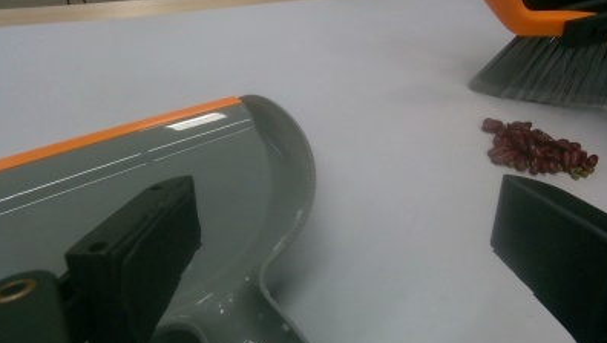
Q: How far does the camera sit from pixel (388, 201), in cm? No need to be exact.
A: 20 cm
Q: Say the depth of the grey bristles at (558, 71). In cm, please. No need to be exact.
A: 30 cm
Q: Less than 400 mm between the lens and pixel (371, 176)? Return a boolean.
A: True
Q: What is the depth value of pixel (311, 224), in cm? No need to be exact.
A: 18 cm
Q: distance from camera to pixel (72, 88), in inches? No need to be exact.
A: 9 in
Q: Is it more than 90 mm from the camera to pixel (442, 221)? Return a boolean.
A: True
